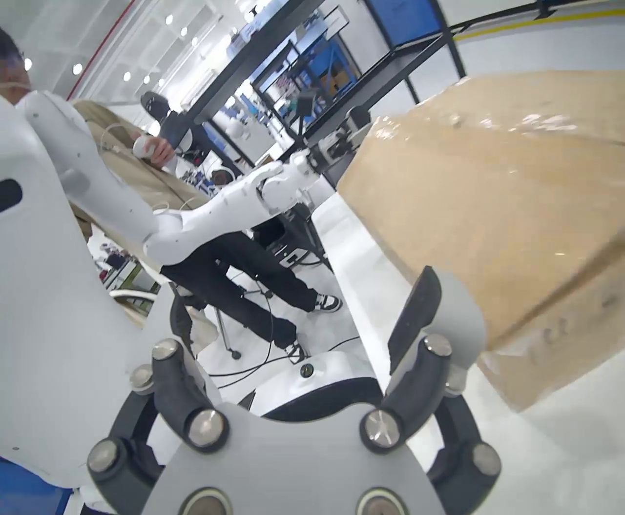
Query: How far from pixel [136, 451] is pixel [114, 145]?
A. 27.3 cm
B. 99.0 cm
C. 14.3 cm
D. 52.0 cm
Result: B
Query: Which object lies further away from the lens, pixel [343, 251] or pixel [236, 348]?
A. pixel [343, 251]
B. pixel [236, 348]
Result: B
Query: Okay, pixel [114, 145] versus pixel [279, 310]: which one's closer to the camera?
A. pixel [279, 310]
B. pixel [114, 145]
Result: B
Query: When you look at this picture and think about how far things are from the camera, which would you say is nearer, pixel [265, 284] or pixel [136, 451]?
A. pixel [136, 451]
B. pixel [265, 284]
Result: A
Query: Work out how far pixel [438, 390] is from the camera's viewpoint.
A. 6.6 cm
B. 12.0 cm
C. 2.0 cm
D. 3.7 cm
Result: A
